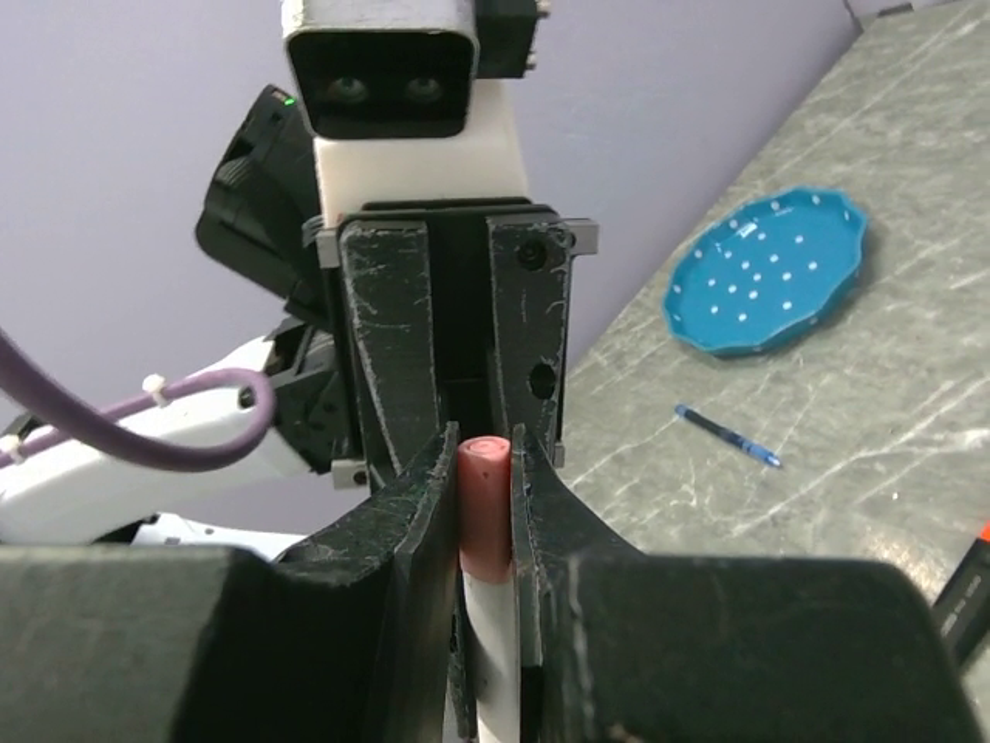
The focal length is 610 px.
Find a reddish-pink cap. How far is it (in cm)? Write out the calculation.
Location: (483, 503)
Edge pixels: (484, 437), (484, 581)
Span in the image = 581 - 437 = 144 px
Actual span ≈ 3.0 cm
Depth = focal length × actual span / span in the image = 610 × 3.0 / 144 = 12.7 cm
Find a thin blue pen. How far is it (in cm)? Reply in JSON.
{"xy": [727, 437], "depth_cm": 50.5}
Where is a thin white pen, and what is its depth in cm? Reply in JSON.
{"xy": [495, 633], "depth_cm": 12.9}
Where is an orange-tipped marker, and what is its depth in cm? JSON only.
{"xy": [967, 596], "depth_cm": 32.4}
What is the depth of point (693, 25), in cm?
68.2
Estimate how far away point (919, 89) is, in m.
0.597
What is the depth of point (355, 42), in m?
0.127
